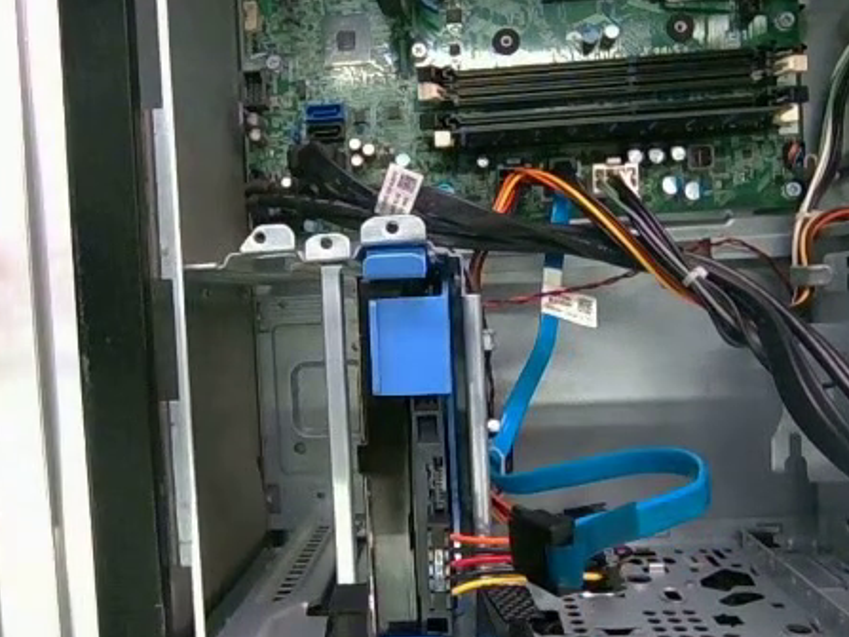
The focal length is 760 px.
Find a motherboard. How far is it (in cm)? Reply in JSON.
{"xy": [460, 23], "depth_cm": 33.7}
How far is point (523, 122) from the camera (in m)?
0.324
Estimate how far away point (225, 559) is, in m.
0.279
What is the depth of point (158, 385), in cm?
19.8
